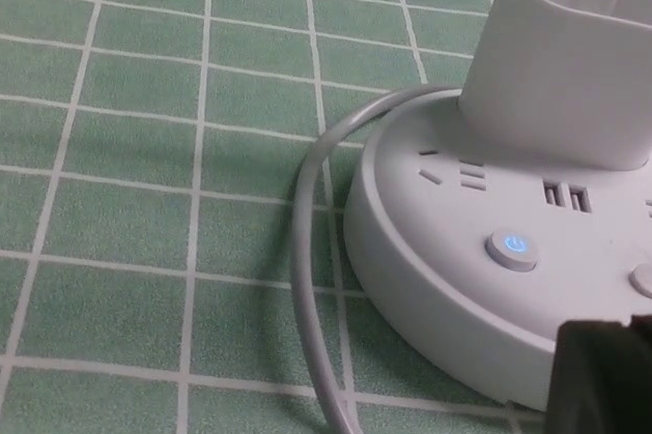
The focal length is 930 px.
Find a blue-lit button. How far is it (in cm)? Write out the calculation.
Location: (509, 246)
Edge pixels: (489, 238), (537, 261)
Size in the image = √((537 − 489)² + (261 − 238)²) = 53 px
Actual size ≈ 1.5 cm
Distance = focal length × actual size / size in the image = 930 × 1.5 / 53 = 26.3 cm
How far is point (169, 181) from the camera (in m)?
0.341
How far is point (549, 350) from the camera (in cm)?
26.6
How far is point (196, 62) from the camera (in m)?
0.407
